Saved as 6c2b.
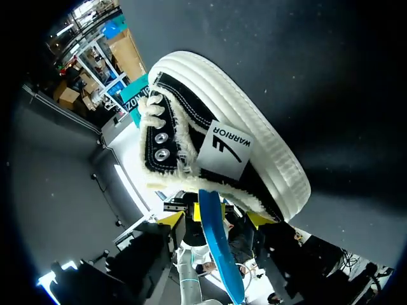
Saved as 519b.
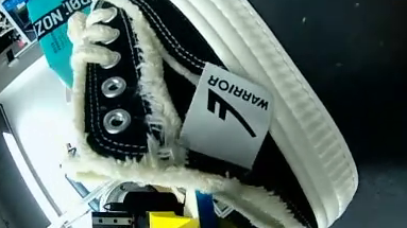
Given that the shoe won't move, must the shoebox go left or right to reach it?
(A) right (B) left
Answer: A
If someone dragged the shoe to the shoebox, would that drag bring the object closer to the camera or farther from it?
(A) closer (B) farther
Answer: B
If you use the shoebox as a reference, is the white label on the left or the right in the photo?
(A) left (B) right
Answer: B
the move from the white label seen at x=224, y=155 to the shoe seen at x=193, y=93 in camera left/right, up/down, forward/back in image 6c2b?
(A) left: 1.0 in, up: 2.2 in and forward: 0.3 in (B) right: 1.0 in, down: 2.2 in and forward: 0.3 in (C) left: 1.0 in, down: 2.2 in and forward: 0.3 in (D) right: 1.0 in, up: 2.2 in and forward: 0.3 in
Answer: A
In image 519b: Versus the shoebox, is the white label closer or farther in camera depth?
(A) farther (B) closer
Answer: B
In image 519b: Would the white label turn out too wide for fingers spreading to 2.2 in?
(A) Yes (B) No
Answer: B
